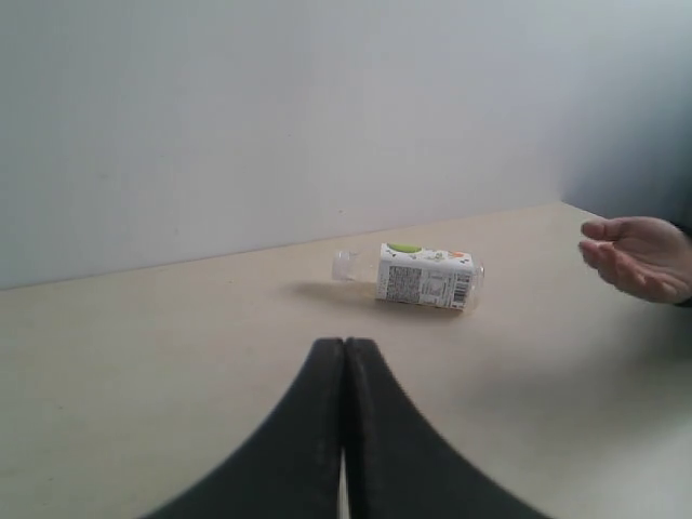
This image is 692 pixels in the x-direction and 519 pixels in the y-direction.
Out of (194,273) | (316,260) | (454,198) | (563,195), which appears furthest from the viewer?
(563,195)

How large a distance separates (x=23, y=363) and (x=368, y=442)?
512 millimetres

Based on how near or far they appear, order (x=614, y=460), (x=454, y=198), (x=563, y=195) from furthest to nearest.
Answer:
1. (x=563, y=195)
2. (x=454, y=198)
3. (x=614, y=460)

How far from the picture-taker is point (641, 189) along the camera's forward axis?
4.081 feet

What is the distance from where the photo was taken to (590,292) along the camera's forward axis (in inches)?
28.45

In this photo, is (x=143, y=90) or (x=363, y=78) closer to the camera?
(x=143, y=90)

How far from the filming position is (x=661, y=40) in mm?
1034

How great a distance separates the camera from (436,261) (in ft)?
2.056

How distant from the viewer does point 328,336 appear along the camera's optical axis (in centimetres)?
56.8

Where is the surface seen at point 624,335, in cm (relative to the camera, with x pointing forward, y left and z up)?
(62.5, -32.6, -11.6)

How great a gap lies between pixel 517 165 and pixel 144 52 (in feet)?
2.197

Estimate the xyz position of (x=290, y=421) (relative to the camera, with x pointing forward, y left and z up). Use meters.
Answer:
(0.081, 0.008, -0.028)

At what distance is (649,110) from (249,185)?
0.886 meters

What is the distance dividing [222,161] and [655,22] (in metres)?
0.860

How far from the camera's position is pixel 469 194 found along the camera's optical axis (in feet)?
3.104

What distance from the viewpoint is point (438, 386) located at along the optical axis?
50.7 centimetres

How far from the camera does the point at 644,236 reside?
0.472 metres

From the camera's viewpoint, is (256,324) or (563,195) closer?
(256,324)

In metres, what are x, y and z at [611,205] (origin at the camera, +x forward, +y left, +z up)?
(1.207, -0.602, 0.067)

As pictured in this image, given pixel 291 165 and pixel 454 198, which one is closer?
pixel 291 165

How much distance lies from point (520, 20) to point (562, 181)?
0.366 m

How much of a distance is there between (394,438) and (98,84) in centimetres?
59.5

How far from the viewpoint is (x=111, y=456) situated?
399 millimetres
